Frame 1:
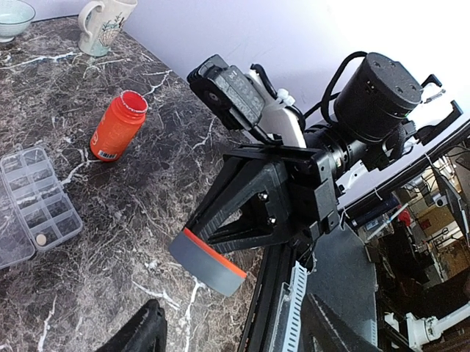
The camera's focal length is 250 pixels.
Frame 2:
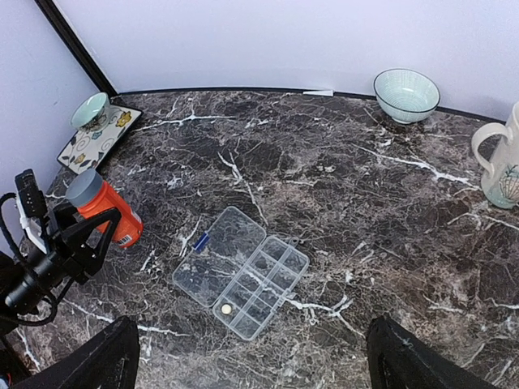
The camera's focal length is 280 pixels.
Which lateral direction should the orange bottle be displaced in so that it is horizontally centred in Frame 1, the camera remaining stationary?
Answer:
right
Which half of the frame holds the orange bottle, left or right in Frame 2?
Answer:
left
